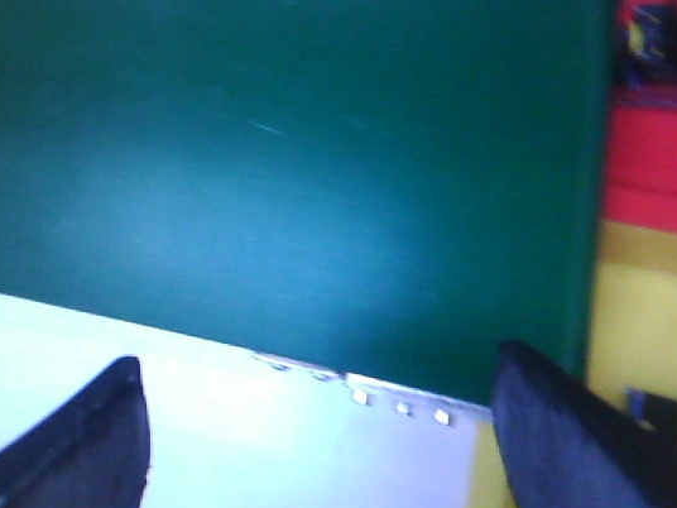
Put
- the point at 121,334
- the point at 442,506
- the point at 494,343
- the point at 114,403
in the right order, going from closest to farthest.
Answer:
1. the point at 114,403
2. the point at 494,343
3. the point at 442,506
4. the point at 121,334

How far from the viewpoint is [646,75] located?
0.26 meters

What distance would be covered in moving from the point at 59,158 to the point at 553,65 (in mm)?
184

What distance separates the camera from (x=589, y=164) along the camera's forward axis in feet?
0.71

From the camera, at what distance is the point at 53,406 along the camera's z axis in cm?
29.1

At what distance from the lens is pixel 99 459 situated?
0.09 m

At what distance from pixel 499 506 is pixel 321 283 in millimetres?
132

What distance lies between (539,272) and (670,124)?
0.408 ft

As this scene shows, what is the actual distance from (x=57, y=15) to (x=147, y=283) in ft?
0.37

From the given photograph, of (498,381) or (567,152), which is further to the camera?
(567,152)

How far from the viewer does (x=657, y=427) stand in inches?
9.03

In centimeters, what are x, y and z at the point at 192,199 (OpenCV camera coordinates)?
(-5.3, -2.0, 22.5)

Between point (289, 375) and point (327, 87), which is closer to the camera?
point (327, 87)

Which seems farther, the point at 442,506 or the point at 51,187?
the point at 442,506

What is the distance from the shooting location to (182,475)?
283mm

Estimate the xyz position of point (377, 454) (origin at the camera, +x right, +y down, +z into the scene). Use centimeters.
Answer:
(1.7, 8.7, 27.8)

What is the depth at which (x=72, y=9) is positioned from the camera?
0.780 feet

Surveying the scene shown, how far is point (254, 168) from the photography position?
22.5cm

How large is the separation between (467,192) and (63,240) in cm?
14.7

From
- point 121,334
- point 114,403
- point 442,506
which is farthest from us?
point 121,334

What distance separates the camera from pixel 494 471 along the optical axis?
27.3 centimetres

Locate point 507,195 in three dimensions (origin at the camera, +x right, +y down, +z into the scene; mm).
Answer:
(58, -20, 217)

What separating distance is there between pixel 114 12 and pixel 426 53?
0.398 feet
